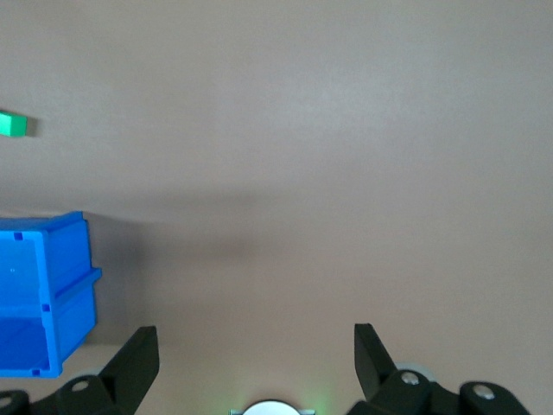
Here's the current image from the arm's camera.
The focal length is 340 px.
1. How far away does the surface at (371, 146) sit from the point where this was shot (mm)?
about 600 millimeters
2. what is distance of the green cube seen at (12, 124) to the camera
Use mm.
about 573 millimeters
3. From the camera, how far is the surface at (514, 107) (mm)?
about 578 millimeters
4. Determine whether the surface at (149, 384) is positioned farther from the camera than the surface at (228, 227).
no
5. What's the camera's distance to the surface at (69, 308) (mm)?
about 569 millimeters
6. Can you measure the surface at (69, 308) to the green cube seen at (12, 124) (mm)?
about 333 millimeters
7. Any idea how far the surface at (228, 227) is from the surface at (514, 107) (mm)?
about 553 millimeters
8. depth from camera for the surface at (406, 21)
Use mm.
about 558 millimeters
